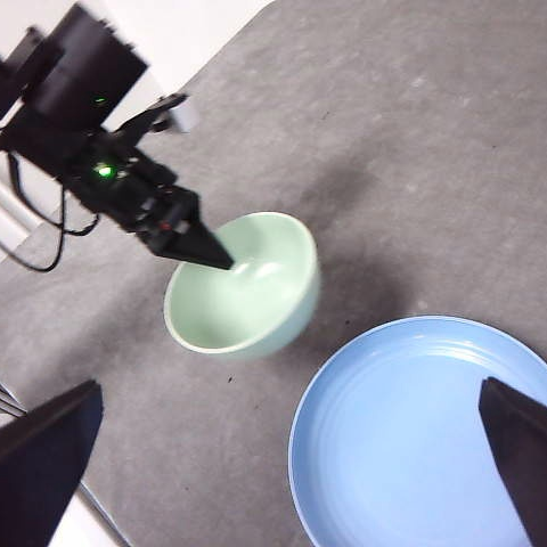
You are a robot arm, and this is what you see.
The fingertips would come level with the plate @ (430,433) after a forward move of 20.3 cm.
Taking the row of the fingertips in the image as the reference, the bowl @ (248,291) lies above it.
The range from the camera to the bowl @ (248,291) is 45.3 cm.
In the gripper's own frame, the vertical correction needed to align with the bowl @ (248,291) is 10.8 cm down.
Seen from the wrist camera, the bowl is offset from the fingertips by 3.7 cm left.
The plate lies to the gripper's right.
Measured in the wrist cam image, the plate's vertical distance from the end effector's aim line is 17.4 cm down.
